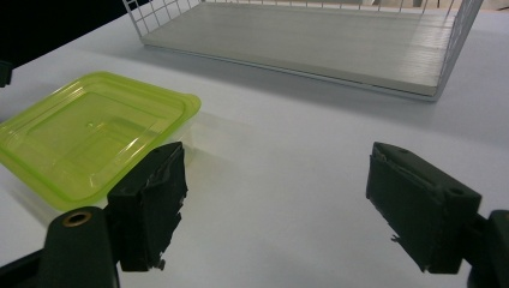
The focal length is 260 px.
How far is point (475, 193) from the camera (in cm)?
6.3
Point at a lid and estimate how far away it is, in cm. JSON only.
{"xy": [66, 123], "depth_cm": 24.0}
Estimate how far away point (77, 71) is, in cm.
37.7
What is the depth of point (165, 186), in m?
0.08
